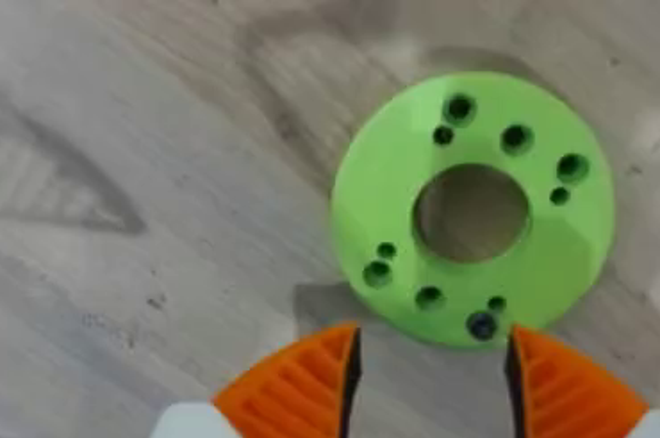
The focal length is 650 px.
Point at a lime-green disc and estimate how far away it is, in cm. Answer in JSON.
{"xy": [468, 118], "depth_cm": 19.7}
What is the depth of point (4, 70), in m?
0.217
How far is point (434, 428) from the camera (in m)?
0.258
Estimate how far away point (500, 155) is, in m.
0.200
